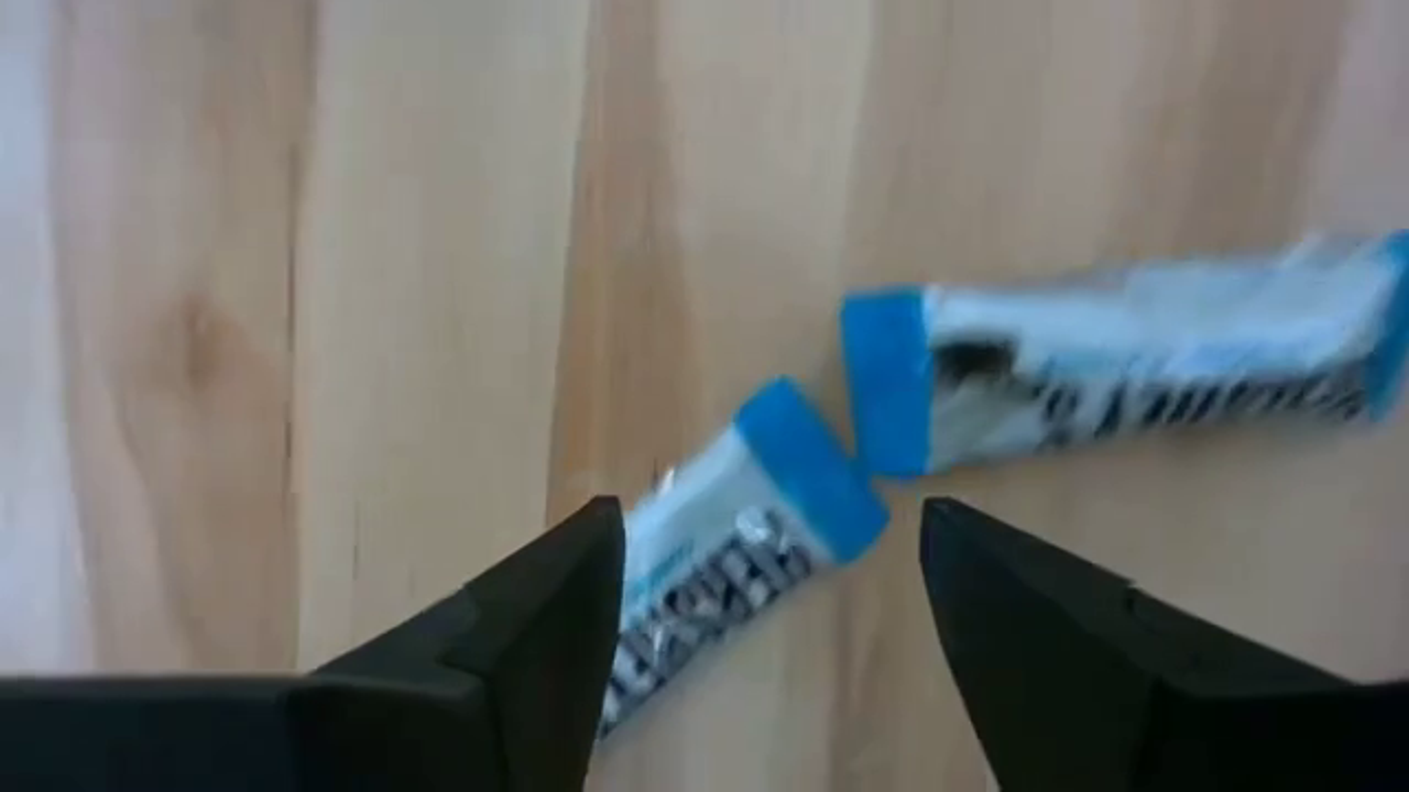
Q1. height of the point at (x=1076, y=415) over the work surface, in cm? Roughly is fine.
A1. It's 2 cm up.

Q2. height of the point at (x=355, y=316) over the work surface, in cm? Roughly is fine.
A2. It's 0 cm up.

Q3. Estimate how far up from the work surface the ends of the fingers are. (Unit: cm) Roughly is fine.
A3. The tips are 2 cm up.

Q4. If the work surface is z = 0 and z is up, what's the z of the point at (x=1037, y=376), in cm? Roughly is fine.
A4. Its height is 2 cm.

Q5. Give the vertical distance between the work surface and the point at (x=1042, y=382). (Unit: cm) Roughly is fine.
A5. Its height is 2 cm.

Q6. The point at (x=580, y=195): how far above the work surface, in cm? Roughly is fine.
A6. It's 0 cm up.

